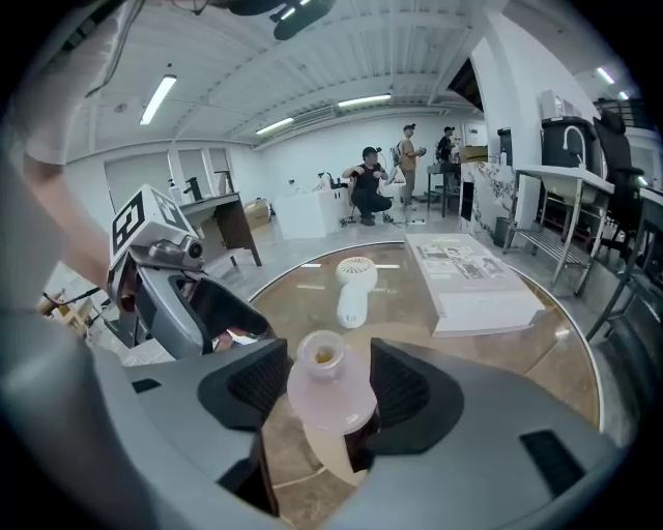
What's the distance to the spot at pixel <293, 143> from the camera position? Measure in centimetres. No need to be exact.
approximately 439 cm

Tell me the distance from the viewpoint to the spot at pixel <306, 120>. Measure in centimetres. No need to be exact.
approximately 359 cm

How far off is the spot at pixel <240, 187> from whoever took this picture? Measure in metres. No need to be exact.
approximately 4.43 m

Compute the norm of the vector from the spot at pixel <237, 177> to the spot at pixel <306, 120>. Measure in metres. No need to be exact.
approximately 2.74 m

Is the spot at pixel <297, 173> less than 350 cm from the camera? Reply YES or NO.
NO

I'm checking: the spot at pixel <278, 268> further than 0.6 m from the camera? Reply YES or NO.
YES

